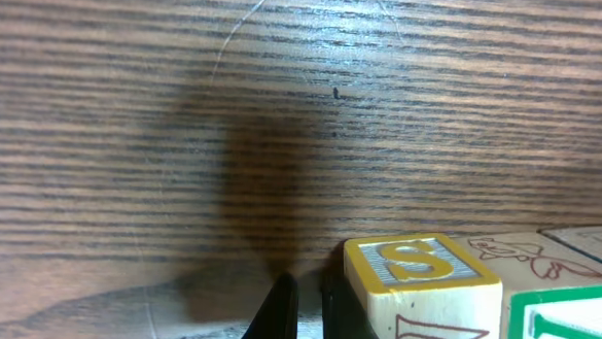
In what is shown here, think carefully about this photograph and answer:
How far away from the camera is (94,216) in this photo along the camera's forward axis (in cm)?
9.0

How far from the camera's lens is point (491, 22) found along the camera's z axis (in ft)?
0.29

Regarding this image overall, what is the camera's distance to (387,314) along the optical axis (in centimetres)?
6.8

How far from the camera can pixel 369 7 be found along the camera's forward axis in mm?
85

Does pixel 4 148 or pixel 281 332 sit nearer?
pixel 281 332

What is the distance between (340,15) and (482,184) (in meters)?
0.06

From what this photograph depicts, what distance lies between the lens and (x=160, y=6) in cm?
8.2

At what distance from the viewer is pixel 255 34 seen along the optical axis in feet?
0.28

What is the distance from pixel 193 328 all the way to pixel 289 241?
3.9 centimetres

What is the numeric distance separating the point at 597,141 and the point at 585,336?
0.06 meters

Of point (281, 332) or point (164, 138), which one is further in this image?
point (164, 138)

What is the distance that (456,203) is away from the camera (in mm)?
96

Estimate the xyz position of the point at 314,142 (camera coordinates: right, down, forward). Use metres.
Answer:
(0.004, -0.007, 0.090)

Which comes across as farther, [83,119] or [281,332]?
[83,119]

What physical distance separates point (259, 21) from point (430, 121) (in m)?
0.05

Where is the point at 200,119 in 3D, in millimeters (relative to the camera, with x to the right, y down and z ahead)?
(-26, -13, 88)

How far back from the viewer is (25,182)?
0.09 meters

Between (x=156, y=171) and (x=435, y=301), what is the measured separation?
7.4 cm

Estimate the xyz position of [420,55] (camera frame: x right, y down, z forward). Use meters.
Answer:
(0.032, -0.030, 0.088)

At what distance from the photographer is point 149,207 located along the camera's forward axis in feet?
0.30

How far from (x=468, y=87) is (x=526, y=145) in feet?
0.08
